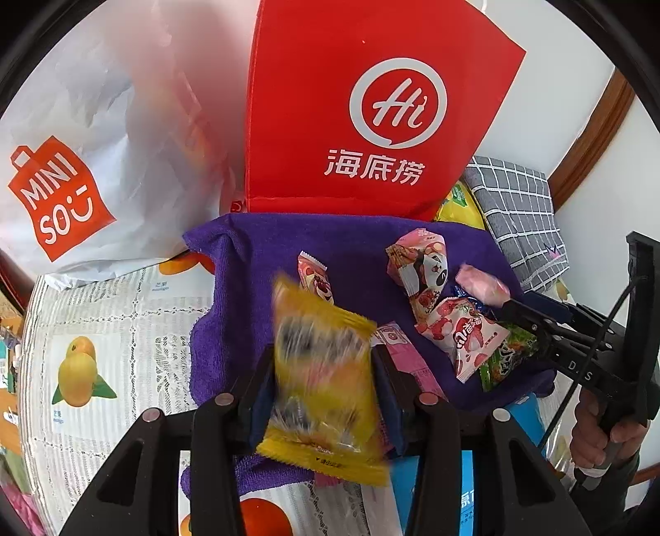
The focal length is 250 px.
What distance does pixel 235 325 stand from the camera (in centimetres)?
17.0

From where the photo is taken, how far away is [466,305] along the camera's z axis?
0.716 ft

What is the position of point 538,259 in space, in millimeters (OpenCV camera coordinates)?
(351, -45, 306)

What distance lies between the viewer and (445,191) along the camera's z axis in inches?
9.81

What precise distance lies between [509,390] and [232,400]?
0.25 metres

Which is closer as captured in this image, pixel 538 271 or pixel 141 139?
pixel 141 139

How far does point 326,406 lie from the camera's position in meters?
0.09

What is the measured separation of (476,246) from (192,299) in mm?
324

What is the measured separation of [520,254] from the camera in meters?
0.28

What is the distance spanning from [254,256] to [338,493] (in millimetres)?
207

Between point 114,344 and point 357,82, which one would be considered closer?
point 357,82

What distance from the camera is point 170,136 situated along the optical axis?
0.412 feet

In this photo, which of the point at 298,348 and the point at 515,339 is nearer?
the point at 298,348

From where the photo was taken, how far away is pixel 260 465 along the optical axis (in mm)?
113

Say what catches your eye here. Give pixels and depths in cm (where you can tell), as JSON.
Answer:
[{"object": "yellow snack packet", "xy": [322, 371], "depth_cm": 9.4}, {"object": "white Miniso bag", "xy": [83, 165]}, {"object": "fruit-print tablecloth", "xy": [103, 330]}, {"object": "pink packet", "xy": [483, 285], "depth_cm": 22.3}, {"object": "purple towel", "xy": [256, 248], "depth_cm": 22.1}]

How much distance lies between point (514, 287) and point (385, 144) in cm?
23.4

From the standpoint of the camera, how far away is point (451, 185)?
0.24 m

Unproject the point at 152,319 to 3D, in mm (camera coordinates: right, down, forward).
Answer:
(-145, 28, 177)
